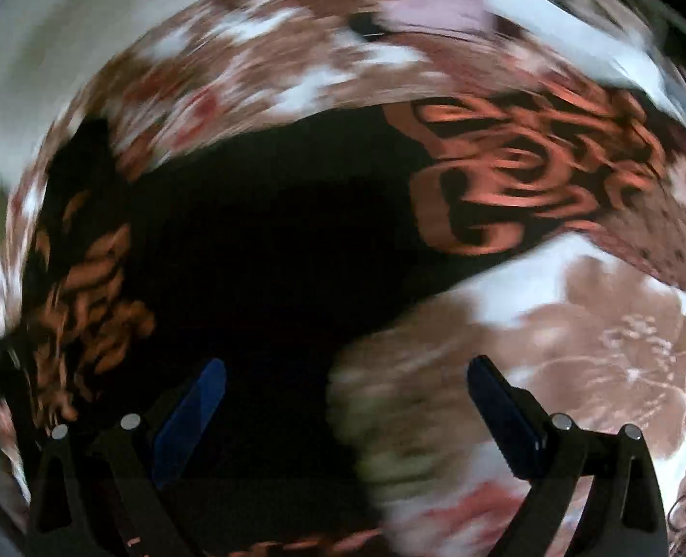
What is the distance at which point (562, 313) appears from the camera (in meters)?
0.177

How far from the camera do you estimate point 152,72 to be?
15.72 inches

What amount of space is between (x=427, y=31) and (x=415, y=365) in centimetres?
45.4

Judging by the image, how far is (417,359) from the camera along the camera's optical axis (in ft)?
0.626

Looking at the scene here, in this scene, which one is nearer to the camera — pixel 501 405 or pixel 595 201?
pixel 501 405

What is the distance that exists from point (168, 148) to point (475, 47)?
0.474 metres

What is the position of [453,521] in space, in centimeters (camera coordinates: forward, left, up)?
(13.9, -7.3, -16.5)

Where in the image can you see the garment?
(271,235)

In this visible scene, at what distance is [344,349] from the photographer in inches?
7.94

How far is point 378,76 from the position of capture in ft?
1.057

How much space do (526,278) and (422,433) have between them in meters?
0.135

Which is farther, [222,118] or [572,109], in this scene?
[222,118]

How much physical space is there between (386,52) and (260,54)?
21.1 cm

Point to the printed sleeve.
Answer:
(533, 177)

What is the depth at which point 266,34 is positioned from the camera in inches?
15.08

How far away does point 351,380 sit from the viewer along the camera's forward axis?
0.193 metres

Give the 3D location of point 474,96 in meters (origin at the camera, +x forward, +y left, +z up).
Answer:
(0.272, -0.152, 0.212)

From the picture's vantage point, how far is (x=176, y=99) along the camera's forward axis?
0.388m

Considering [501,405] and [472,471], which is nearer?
[501,405]
